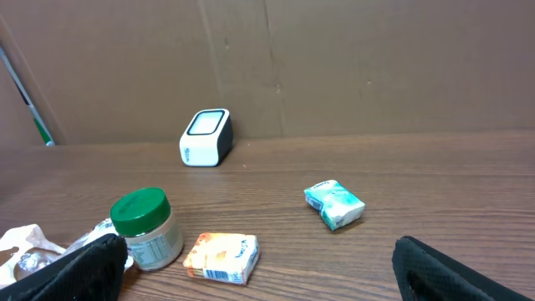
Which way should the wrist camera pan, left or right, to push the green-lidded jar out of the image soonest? right
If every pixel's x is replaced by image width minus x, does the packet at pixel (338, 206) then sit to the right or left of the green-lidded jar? left
